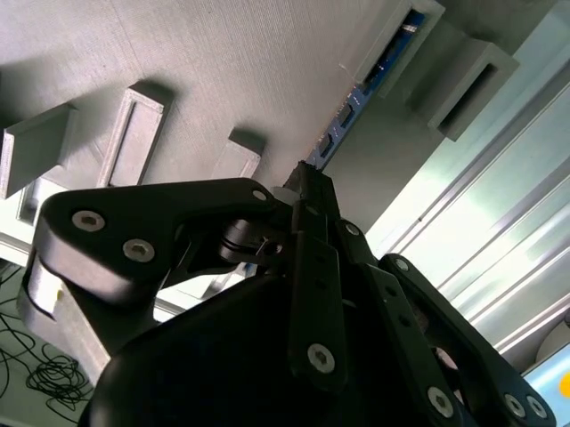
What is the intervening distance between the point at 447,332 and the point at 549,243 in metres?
0.151

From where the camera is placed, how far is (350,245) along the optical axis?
11.5 centimetres

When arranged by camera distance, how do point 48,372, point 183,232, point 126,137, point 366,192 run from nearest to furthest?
point 183,232
point 126,137
point 366,192
point 48,372

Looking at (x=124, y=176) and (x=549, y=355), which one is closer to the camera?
(x=124, y=176)

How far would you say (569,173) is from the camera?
180mm

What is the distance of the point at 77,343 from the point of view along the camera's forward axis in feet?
0.224

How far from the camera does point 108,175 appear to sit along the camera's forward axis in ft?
0.553

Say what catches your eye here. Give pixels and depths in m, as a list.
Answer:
- ram (355, 99): 0.150 m

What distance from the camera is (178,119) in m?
0.164

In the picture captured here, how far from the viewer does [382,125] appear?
16.3cm

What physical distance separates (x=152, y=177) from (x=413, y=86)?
0.434 feet

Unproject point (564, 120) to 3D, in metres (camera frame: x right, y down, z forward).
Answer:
(0.133, -0.043, 0.166)

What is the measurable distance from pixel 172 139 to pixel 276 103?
0.053 m

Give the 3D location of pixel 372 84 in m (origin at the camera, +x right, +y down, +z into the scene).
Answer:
(0.035, -0.050, 0.137)

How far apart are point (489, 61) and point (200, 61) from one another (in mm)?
113

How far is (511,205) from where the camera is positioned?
191 mm

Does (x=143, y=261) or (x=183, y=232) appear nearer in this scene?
(x=143, y=261)

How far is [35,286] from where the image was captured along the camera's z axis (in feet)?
0.246
